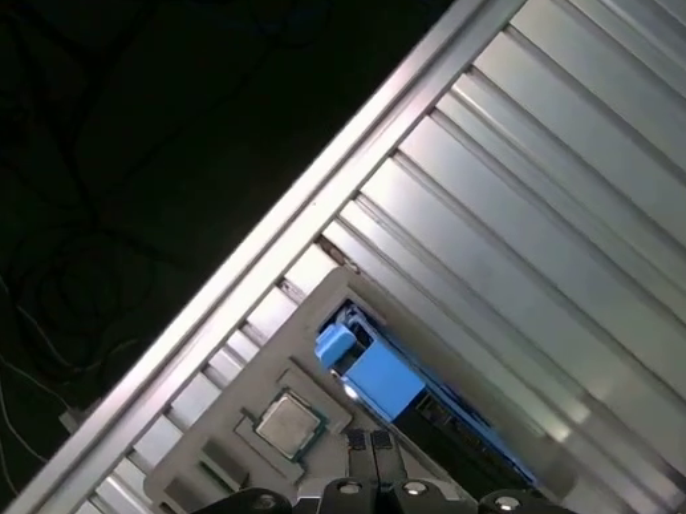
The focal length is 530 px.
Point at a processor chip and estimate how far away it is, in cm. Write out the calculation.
Position in the image: (288, 425)
Endpoints: (268, 408), (309, 442)
Size in the image = sqrt((309 - 268)^2 + (442 - 408)^2) = 53 px
Physical size: about 3.5 cm
Depth = focal length * physical size / size in the image = 530 * 3.5 / 53 = 35.0 cm
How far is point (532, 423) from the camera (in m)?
0.358
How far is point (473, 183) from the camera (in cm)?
36.6
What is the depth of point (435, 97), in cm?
36.9
